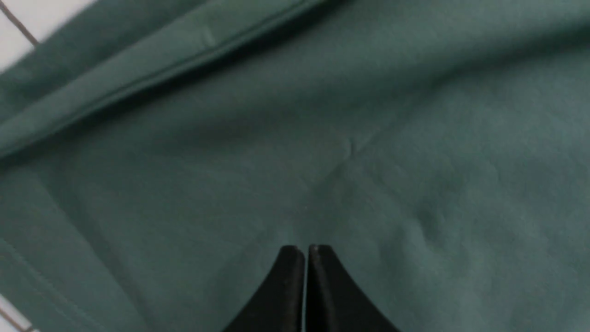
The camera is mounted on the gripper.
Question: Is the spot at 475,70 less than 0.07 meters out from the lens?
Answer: No.

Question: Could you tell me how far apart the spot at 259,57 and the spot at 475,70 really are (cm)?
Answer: 8.3 centimeters.

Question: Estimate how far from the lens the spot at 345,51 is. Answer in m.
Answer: 0.152 meters.

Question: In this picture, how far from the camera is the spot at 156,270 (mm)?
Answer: 172 millimeters.

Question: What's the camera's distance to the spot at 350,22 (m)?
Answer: 0.151 meters.

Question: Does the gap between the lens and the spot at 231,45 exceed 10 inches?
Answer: No.

